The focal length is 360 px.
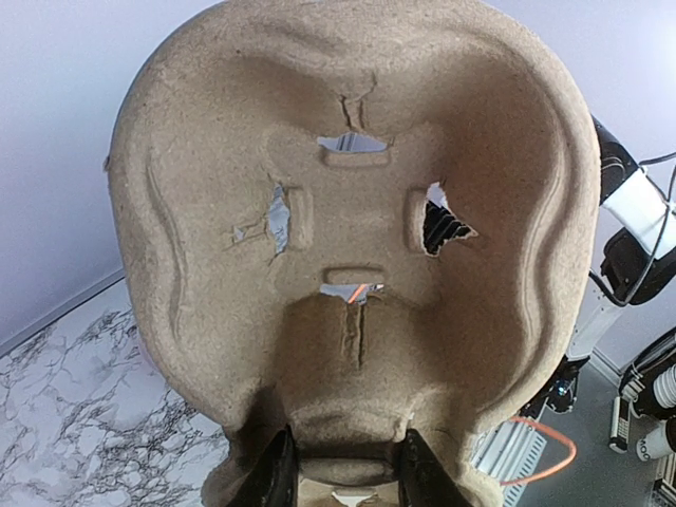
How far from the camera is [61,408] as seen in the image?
43.0 cm

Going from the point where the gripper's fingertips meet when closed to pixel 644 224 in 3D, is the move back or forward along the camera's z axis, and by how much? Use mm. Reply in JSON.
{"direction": "forward", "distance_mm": 197}

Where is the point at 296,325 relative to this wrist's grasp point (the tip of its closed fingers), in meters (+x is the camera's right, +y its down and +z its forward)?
(-0.015, -0.034, 0.009)

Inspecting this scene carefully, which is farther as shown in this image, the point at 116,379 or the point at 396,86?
the point at 116,379

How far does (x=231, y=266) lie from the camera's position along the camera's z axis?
0.087 metres

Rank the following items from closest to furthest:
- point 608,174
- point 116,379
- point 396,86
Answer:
point 396,86 < point 608,174 < point 116,379

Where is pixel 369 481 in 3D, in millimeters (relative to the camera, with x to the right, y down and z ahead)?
(6, 58, 82)

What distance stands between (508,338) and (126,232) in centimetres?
8.8

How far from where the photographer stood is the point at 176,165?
2.63 inches

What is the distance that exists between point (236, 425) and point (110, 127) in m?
0.571

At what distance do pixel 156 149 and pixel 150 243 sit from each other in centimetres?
1.9

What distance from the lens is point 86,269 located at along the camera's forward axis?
572mm

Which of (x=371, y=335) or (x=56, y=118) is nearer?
(x=371, y=335)

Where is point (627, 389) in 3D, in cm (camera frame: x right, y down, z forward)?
(72.5, 32.9, 67.3)

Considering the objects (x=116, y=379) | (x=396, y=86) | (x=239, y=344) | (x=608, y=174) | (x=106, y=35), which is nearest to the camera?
(x=396, y=86)

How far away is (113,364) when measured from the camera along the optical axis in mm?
509

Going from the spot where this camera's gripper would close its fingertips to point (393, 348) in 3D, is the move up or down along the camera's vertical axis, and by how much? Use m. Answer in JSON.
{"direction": "up", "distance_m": 0.030}

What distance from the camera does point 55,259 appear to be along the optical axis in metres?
0.499

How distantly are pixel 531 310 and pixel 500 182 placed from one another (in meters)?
0.029

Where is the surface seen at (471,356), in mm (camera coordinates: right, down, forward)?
(32, 25, 85)

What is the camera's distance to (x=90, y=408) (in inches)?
17.67

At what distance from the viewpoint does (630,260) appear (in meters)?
0.369

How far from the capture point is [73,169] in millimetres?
446

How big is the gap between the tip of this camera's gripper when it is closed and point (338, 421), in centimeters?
1.9

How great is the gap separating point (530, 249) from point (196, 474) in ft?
1.810

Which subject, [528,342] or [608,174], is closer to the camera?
[528,342]

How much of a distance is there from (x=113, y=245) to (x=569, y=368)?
2.953 feet
